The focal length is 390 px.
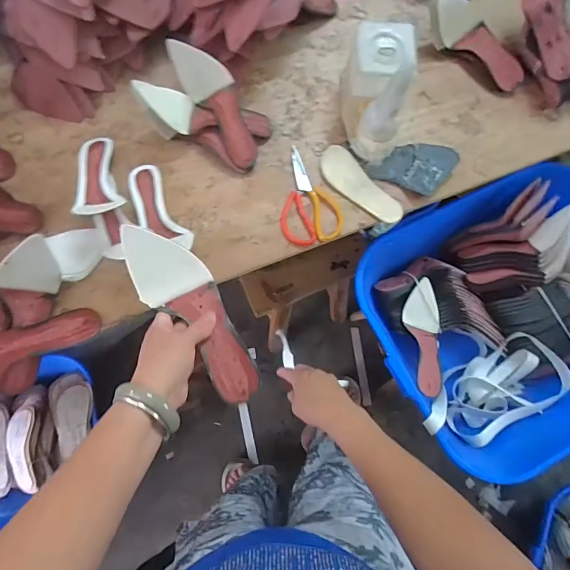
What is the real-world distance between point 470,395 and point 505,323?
0.18m

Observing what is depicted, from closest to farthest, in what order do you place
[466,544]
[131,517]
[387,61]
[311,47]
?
[466,544] < [387,61] < [311,47] < [131,517]

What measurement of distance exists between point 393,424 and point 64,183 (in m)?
1.16

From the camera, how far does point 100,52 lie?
713 millimetres

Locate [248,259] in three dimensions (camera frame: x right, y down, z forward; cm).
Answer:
(-6.4, -4.5, 68.1)

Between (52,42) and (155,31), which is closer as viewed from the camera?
(52,42)

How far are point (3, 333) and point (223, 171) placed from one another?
441 mm

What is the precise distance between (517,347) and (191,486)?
1.04 metres

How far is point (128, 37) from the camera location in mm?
715

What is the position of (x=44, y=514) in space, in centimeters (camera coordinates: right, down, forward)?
(-18.6, 17.8, 30.0)

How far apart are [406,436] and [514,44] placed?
1094 millimetres

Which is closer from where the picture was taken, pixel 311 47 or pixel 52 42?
pixel 52 42

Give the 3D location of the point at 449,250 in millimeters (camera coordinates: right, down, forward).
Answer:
(381, -79, 900)

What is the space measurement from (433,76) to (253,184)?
449mm

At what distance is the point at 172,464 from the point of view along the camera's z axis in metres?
1.26

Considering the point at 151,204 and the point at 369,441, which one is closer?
the point at 369,441

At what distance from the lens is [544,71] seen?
0.76 metres

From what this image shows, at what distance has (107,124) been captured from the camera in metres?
0.75

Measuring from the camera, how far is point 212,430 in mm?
1303

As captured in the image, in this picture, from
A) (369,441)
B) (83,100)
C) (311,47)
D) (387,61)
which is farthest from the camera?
(311,47)

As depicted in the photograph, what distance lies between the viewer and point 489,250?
87.8cm

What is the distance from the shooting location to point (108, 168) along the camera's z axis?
0.68 m

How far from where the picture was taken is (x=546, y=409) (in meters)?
0.82
